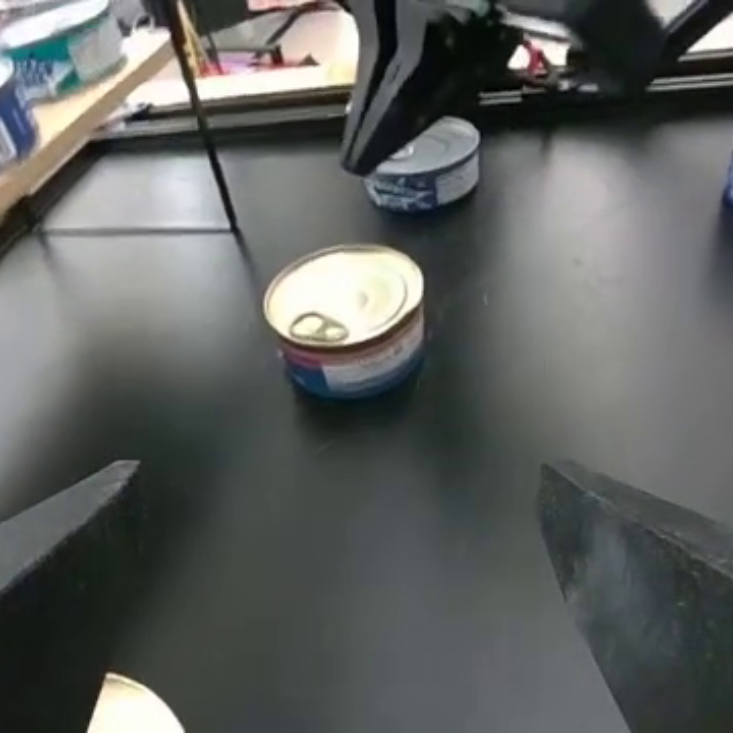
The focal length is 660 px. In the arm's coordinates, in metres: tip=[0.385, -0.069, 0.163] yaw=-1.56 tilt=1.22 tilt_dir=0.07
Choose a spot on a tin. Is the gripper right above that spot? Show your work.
Tin: at (345, 296)
Spot straight below the gripper: below the image
Offset right in the image: about 0.002 m
Offset up in the image: about 0.222 m
Image right, in the arm's axes = (cos(yaw), sin(yaw)) = (cos(-1.56), sin(-1.56)) = (0.011, -1.000)
Image up, in the arm's axes = (-sin(yaw), cos(yaw)) = (1.000, 0.011)
Move = offset right * image right + offset up * image up = 0.002 * (0.011, -1.000) + 0.222 * (1.000, 0.011) = (0.222, 0.000) m
New position = tip + move = (0.385, -0.069) + (0.222, 0.000) = (0.607, -0.069) m
Length of the move = sqrt(0.222^2 + 0.000^2) = 0.222 m
Lined up (within 0.02 m)? 0.222 >= 0.02, so no
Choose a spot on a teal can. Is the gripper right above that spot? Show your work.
Teal can: at (60, 43)
Spot straight below the gripper: below the image
Offset right in the image: about -0.130 m
Offset up in the image: about 0.313 m
Image right, in the arm's axes = (cos(yaw), sin(yaw)) = (cos(-1.56), sin(-1.56)) = (0.011, -1.000)
Image up, in the arm's axes = (-sin(yaw), cos(yaw)) = (1.000, 0.011)
Move = offset right * image right + offset up * image up = -0.130 * (0.011, -1.000) + 0.313 * (1.000, 0.011) = (0.312, 0.133) m
New position = tip + move = (0.385, -0.069) + (0.312, 0.133) = (0.697, 0.064) m
Length of the move = sqrt(0.312^2 + 0.133^2) = 0.339 m
Lined up (within 0.02 m)? 0.339 >= 0.02, so no
